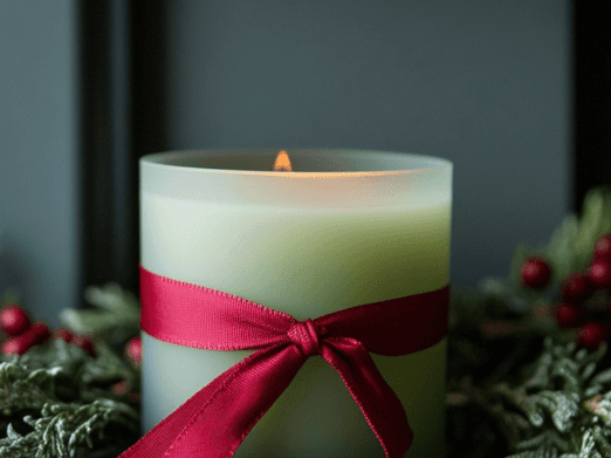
Input: Say the depth of the candle @ [301, 279]. In inches, please.
Output: ~13.5 inches
Input: quick q: the surface at [225, 70] under 10 inches from the cam? (yes/no)
Output: no
Input: How far does the red ribbon bow lie from the point of view of this shot? In inches, please.
Output: ~13.2 inches
Input: Report the point-to-point distance between the surface at [219, 350] and the candle @ [301, 279]. In inches, please.
Output: ~1.1 inches
Input: Of the surface at [343, 43] and the glass container rim, which has the smaller depth?
Output: the glass container rim
Input: Which one is closer to the lens, the surface at [173, 21] or the surface at [219, 350], in this image?
Output: the surface at [219, 350]
Input: how far away is the red ribbon bow @ [254, 385] from the glass container rim @ [297, 152]
In inches, please.
Output: ~3.8 inches
